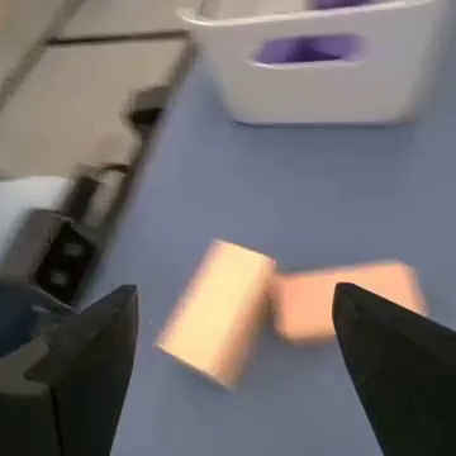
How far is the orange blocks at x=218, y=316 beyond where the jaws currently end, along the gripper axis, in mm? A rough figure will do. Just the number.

61

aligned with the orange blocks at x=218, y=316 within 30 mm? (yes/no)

No

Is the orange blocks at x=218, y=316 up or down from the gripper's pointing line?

down

